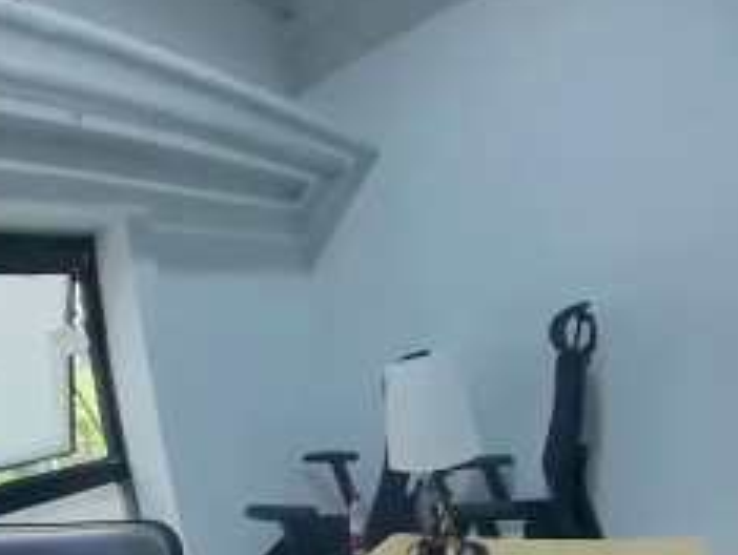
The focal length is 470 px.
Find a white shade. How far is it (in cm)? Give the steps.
Location: (430, 433)
Edges: (411, 359), (439, 469)
Size in the image = sqrt((439 - 411)^2 + (469 - 359)^2) = 114 px
Actual size: about 18.2 cm
Depth = focal length * actual size / size in the image = 470 * 18.2 / 114 = 75.0 cm
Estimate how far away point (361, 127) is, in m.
2.130
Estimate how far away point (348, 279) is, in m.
2.228
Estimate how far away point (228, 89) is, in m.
1.411
